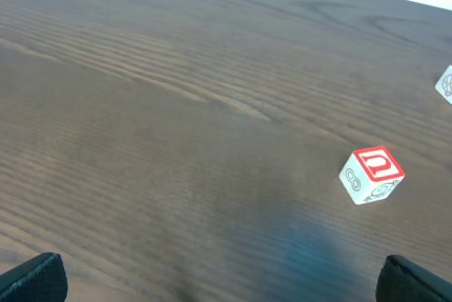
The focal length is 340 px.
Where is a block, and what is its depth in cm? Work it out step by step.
Location: (371, 173)
Edges: (353, 153), (387, 197)
Apparent size = √((387 − 353)² + (197 − 153)²) = 56 px
Actual size ≈ 4.4 cm
Distance from the camera = focal length × actual size / apparent size = 340 × 4.4 / 56 = 26.7 cm
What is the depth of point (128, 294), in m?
0.20
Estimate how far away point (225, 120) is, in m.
0.31
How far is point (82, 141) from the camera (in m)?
0.28
